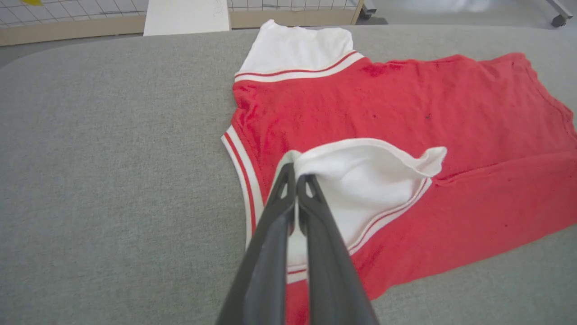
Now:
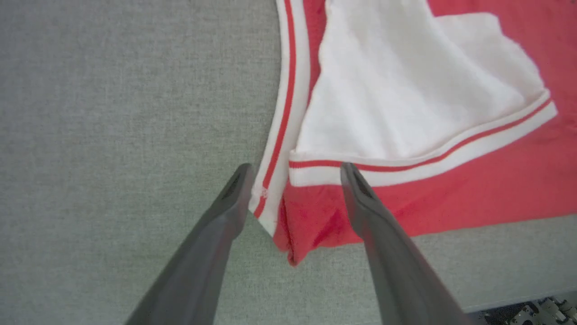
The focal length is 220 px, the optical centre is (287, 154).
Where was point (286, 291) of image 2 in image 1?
out of view
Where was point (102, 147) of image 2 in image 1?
out of view
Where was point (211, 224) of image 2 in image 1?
on the gripper
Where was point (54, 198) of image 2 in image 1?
out of view
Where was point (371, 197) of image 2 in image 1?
on the gripper
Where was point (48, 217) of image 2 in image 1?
out of view
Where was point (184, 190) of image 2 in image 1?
out of view
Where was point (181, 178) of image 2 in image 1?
out of view
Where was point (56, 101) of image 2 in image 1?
out of view
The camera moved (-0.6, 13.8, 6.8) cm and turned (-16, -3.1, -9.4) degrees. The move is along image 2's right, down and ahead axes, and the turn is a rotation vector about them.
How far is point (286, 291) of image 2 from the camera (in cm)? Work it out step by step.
Match in image 1: out of view, so can't triangulate
Estimated depth ≈ 13.3 cm
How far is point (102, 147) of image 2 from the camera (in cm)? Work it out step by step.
Match in image 1: out of view, so can't triangulate
Estimated depth ≈ 11.9 cm
